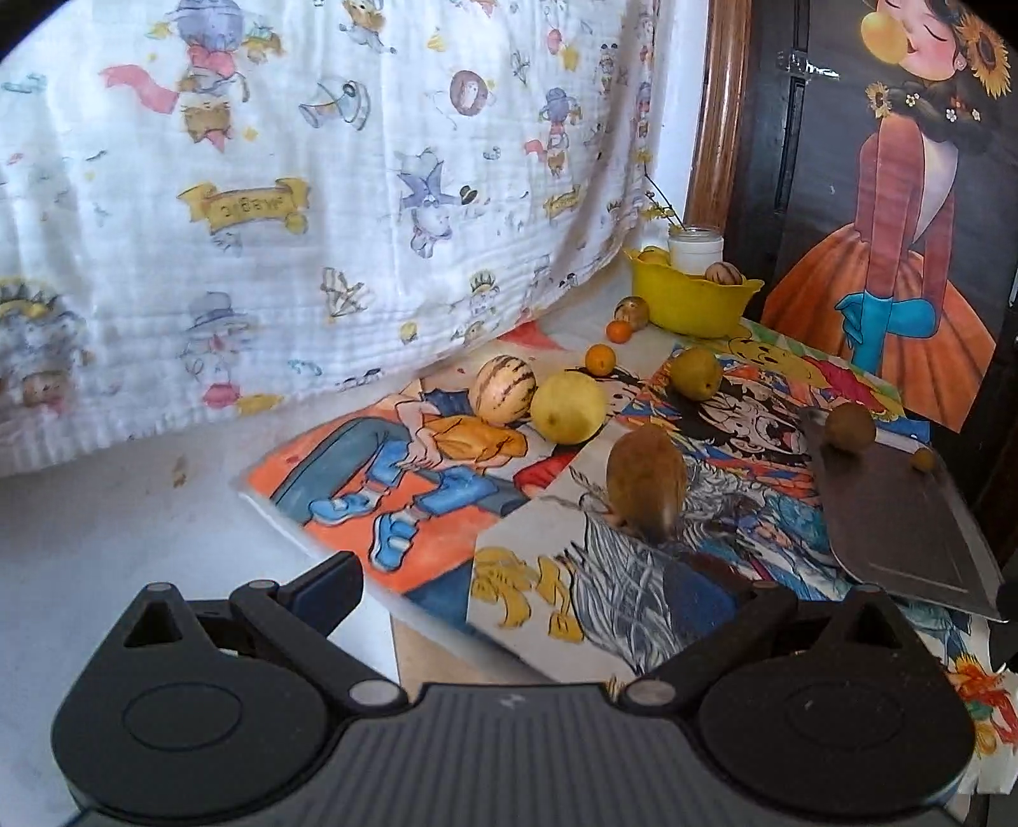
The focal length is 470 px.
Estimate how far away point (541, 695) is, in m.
0.060
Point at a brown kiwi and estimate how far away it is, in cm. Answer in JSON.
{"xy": [850, 428], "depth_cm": 38.8}
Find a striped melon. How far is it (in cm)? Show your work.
Location: (505, 390)
Opposite edges: (490, 424), (514, 355)
Apparent span = sqrt((514 - 490)**2 + (424 - 355)**2) = 73 px
True span ~ 5.6 cm
Depth = focal length * true span / apparent span = 470 * 5.6 / 73 = 36.1 cm
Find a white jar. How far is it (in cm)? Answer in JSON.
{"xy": [695, 249], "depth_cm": 57.4}
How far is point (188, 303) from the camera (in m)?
0.181
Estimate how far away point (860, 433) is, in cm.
38.4
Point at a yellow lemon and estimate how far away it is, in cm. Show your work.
Location: (569, 407)
Opposite edges: (541, 435), (595, 381)
Apparent span = sqrt((595 - 541)**2 + (435 - 381)**2) = 76 px
True span ~ 5.8 cm
Depth = focal length * true span / apparent span = 470 * 5.8 / 76 = 35.9 cm
